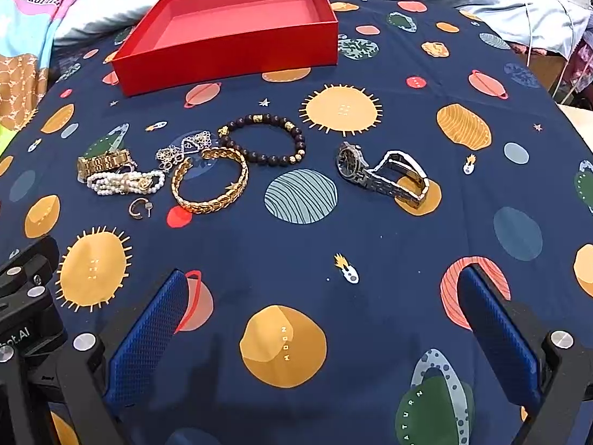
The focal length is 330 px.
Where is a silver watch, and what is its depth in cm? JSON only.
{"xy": [353, 167], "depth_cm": 23.3}
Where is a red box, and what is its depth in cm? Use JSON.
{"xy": [197, 53], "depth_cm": 30.0}
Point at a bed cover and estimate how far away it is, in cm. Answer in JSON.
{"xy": [242, 424], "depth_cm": 13.2}
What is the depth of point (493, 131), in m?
0.270
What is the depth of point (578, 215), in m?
0.208
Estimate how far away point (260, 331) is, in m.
0.168
